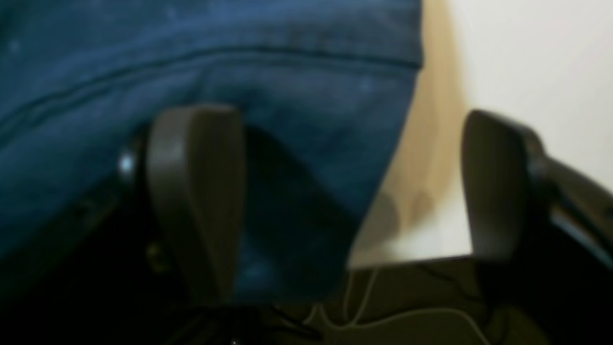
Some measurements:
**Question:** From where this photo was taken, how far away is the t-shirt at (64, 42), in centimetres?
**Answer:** 14.0

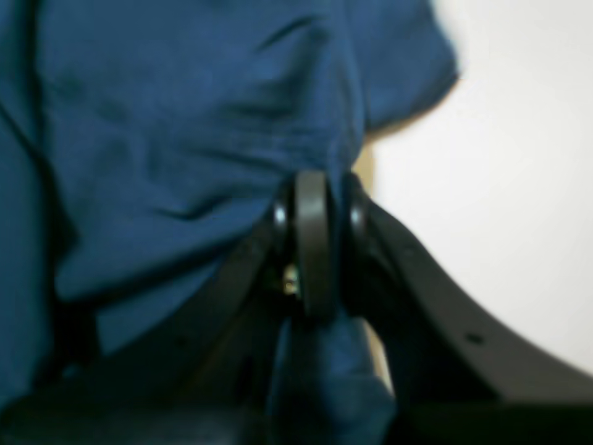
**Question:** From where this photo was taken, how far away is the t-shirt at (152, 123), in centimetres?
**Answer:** 14.1

